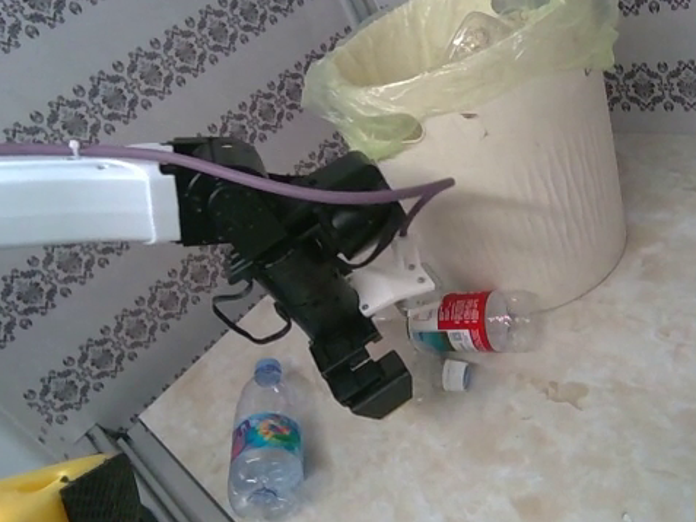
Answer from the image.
> Would lining up on the bin at 509,120 mean heading right?
(A) Yes
(B) No
(A) Yes
> what is distance of the bin at 509,120 to the camera
(A) 472 millimetres
(B) 271 millimetres
(A) 472 millimetres
